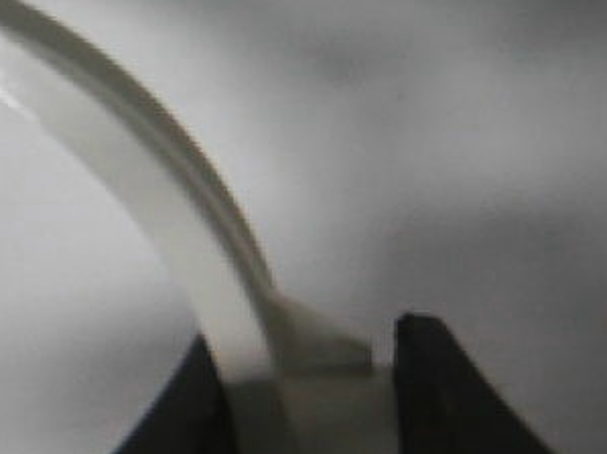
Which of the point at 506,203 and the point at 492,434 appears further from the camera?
the point at 506,203

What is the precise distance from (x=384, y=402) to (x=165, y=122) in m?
0.04

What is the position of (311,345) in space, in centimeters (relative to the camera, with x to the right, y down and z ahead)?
(0.1, 1.2, 10.5)

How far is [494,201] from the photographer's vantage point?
16.8cm

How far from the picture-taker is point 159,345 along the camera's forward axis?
17.4 centimetres

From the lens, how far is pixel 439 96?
165mm

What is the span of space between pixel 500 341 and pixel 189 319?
0.05 m

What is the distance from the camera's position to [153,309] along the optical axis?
17.3 centimetres

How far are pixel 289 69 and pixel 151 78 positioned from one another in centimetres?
2.3

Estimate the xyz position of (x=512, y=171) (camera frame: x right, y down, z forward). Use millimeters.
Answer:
(35, -9, 167)

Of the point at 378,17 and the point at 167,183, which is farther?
the point at 378,17

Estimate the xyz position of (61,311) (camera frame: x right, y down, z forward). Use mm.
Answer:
(-41, 14, 173)

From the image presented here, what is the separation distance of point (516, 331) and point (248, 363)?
0.08 meters

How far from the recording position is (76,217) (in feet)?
0.56

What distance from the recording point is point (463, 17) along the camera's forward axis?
0.532 ft

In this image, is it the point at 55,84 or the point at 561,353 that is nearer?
the point at 55,84

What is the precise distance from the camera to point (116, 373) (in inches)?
6.89

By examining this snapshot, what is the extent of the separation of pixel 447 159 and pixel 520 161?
0.040 ft

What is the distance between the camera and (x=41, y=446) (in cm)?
17.8

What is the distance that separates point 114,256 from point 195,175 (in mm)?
75

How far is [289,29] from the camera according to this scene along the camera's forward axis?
0.535ft
